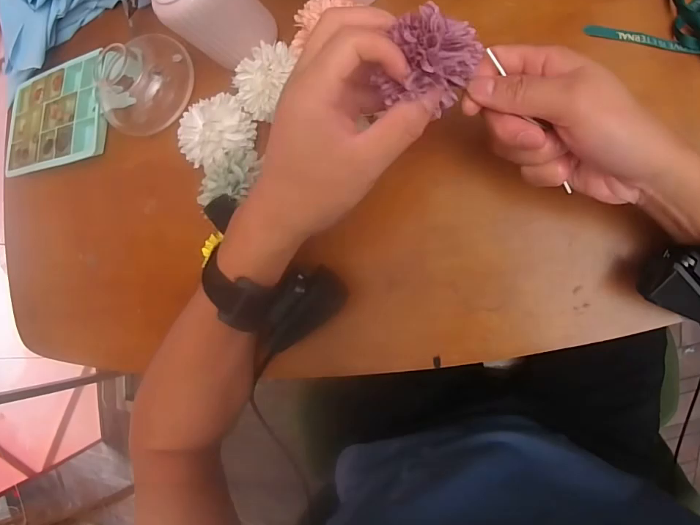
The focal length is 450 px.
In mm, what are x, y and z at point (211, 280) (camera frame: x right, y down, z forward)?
(-86, 12, 273)

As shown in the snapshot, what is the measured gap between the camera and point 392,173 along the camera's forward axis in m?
0.335

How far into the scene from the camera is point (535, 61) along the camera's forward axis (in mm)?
215

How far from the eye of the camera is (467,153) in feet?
1.048

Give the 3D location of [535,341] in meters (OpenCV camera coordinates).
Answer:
(0.135, 0.059, 0.307)

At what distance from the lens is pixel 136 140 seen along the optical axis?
15.78 inches

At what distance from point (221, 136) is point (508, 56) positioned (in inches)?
8.74

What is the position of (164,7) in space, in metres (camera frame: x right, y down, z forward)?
(-0.129, -0.174, 0.257)

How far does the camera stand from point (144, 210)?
15.68 inches

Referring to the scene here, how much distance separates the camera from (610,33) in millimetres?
288

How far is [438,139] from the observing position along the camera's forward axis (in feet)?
1.061

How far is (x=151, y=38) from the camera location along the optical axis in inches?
14.40

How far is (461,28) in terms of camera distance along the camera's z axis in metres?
0.210
